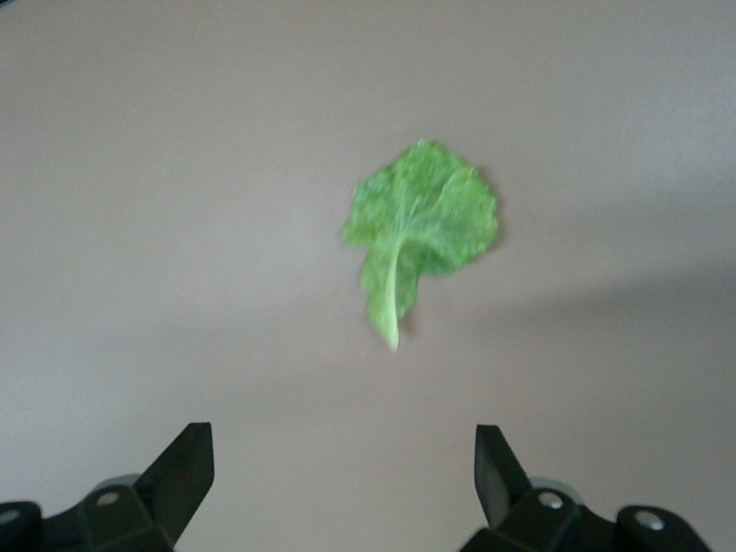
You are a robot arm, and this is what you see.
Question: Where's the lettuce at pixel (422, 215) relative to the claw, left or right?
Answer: Right

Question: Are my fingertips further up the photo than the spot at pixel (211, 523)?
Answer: Yes

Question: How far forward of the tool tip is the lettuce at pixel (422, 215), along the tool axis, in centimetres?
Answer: Around 22.0 cm

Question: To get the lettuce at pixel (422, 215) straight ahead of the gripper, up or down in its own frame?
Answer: Up

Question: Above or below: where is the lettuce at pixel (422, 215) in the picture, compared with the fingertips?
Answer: Above

